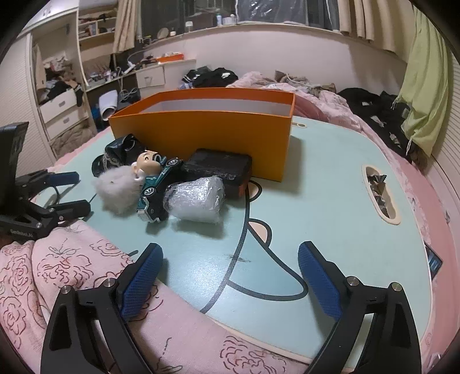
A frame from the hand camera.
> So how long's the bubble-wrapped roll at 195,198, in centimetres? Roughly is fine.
6 centimetres
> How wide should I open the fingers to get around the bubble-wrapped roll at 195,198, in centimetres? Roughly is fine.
4 centimetres
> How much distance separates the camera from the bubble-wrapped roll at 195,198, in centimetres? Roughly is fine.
15 centimetres
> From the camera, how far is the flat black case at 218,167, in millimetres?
173 millimetres
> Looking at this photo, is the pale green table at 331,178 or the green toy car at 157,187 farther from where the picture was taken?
The pale green table
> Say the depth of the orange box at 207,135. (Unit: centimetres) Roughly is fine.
19 centimetres
